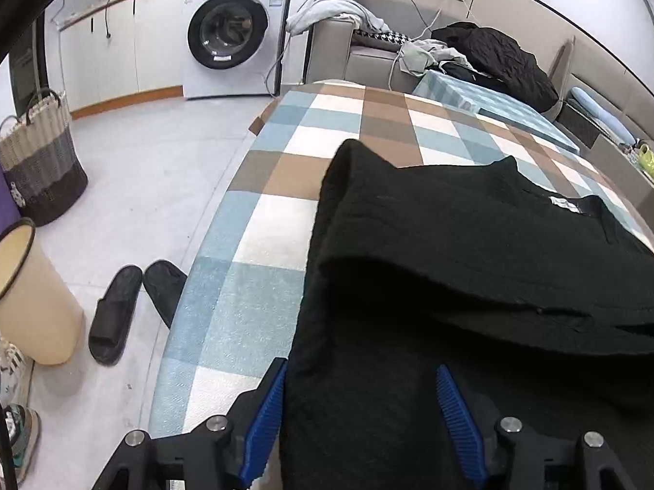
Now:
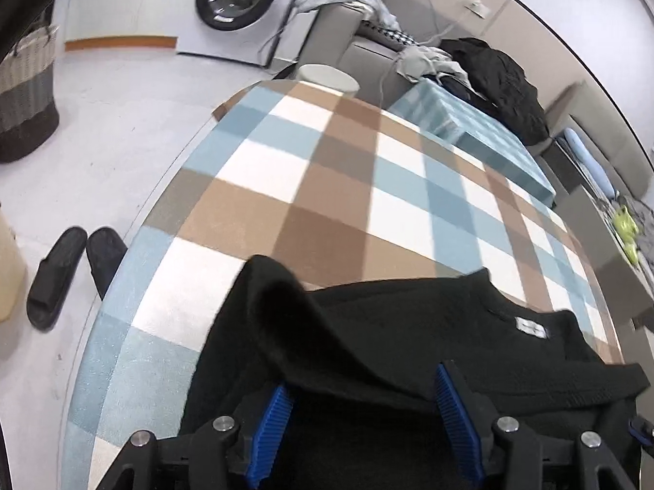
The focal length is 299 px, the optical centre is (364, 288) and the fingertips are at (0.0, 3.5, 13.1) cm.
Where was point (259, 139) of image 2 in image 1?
[310, 125]
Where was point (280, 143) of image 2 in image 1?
[330, 125]
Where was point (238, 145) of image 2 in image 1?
[294, 130]
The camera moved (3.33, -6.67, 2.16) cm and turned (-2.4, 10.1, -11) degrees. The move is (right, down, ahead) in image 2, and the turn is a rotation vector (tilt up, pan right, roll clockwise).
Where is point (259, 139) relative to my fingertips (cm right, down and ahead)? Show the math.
Match in image 1: (310, 125)
Lens distortion: too large to triangulate
Depth by eye ≈ 27.8 cm
Right of the camera ≈ -11.3 cm
Down from the camera ≈ -16.1 cm
Offset = (right, down, depth) - fingertips = (-11.3, -16.1, 27.8) - (0.0, 3.5, 13.1) = (-11.3, -19.6, 14.7) cm
Between the fingers? no
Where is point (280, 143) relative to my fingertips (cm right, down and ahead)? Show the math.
Match in image 1: (330, 125)
Lens distortion: too large to triangulate
Depth by eye ≈ 28.9 cm
Right of the camera ≈ -9.1 cm
Down from the camera ≈ -15.9 cm
Offset = (right, down, depth) - fingertips = (-9.1, -15.9, 28.9) - (0.0, 3.5, 13.1) = (-9.1, -19.4, 15.8) cm
Between the fingers? no
